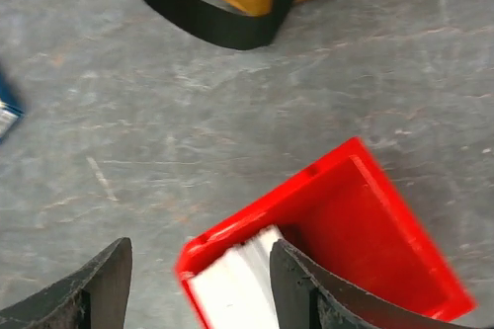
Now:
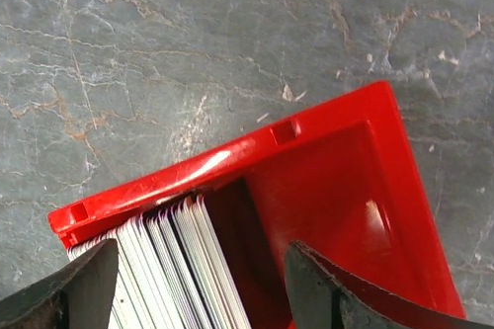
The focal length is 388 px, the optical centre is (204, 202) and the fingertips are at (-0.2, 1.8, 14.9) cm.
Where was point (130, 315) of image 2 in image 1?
[236, 316]
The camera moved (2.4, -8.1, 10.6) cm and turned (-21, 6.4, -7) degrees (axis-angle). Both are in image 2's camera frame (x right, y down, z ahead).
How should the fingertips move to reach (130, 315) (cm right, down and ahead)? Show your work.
In image 1: (236, 316)
Lens distortion: small
Without the rotation = (236, 316) rotated by (21, -6.4, 7) degrees = (187, 171)
Shift in y = 171 − 315 = -144 px
Pixels from centre = 171 − 202 = -31 px
Depth = (focal length × move down − pixels from centre × move ahead) / shift = (388 × (-8.1) − (-31) × 10.6) / (-144) = (-3142.8 − (-328.6)) / (-144) = -2814.2 / (-144) = 19.5 cm
Right of the camera = (x − centre x) × depth / focal length = (130 − 204) × 19.5 / 388 = -3.7 cm
Down from the camera = (y − centre y) × depth / focal length = (315 − 202) × 19.5 / 388 = 5.7 cm
From the fingertips = (right, down, depth) − fingertips = (-3.7, 5.7, 19.5) − (-0.2, 1.8, 14.9) = (-3.5, 3.9, 4.6) cm
Would closing now pinch that exact spot? no
